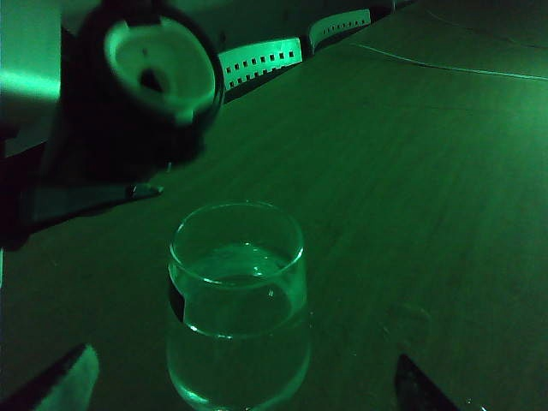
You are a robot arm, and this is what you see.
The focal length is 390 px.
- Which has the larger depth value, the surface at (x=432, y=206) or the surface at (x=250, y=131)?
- Looking at the surface at (x=432, y=206) and the surface at (x=250, y=131), the one further back is the surface at (x=250, y=131).
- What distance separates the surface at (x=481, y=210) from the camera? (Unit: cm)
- Measured from the camera, the surface at (x=481, y=210) is 58.2 centimetres away.
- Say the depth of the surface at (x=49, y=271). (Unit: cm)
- Looking through the camera, the surface at (x=49, y=271) is about 46.1 centimetres away.
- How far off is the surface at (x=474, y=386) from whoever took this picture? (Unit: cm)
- The camera is separated from the surface at (x=474, y=386) by 35.7 centimetres.
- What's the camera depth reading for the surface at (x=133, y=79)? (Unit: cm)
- The surface at (x=133, y=79) has a depth from the camera of 15.5 centimetres.
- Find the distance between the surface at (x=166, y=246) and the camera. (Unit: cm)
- The surface at (x=166, y=246) has a depth from the camera of 50.0 centimetres.
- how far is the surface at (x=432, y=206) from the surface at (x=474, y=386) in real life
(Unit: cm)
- Between the surface at (x=474, y=386) and the surface at (x=432, y=206), the distance is 28.4 centimetres.
